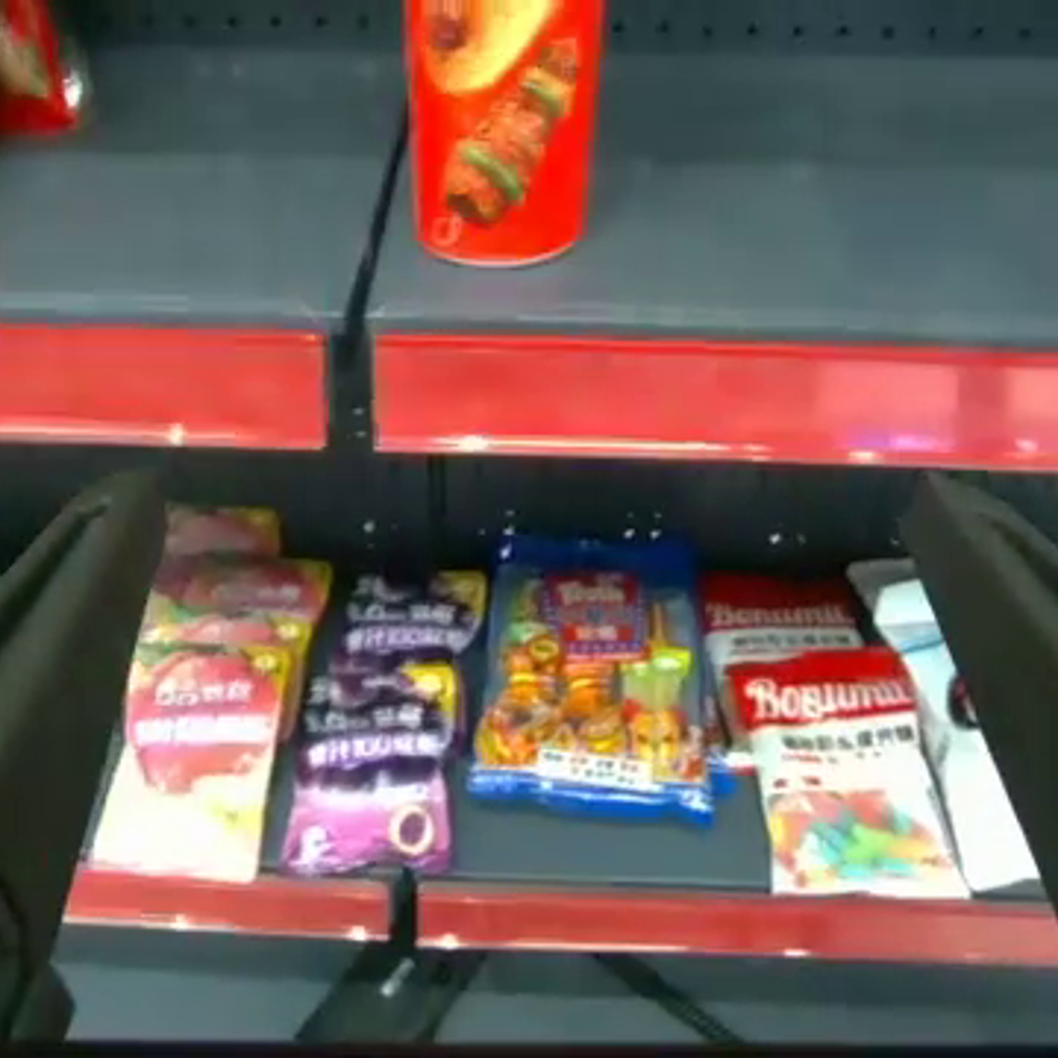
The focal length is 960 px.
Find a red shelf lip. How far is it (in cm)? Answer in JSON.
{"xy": [706, 398], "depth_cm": 32.4}
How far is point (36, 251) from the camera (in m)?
0.370
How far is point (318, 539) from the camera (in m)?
0.809
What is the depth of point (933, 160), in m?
0.432
